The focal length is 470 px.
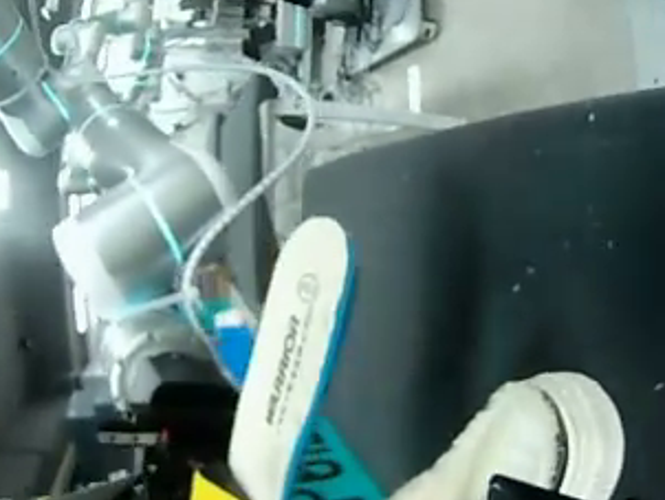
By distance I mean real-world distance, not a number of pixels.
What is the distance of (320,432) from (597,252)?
0.505m

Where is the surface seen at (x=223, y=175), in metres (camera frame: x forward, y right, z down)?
(0.425, -0.100, -0.072)

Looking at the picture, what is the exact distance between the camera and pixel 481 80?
1444 millimetres

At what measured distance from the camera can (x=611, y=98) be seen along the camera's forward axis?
203 mm

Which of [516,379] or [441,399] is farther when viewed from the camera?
[441,399]

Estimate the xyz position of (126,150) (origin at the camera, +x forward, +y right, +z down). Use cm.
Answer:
(46.1, -21.8, -11.3)

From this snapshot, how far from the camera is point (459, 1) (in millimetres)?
1516

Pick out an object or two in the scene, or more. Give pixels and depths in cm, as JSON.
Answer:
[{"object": "insole", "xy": [278, 424], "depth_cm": 18.8}, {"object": "shoe", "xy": [472, 470], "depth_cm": 23.8}]

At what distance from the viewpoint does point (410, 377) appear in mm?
418

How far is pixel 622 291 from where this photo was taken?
0.653 feet

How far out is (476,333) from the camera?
1.052 ft

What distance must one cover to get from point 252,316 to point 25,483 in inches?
145.81

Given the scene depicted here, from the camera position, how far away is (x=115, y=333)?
383mm

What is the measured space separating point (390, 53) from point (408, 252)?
174.2 centimetres

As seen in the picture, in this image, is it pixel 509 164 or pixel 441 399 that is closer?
pixel 509 164

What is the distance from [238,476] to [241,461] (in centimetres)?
1.0

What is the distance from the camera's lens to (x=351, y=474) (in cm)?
50.9

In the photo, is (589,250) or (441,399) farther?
(441,399)
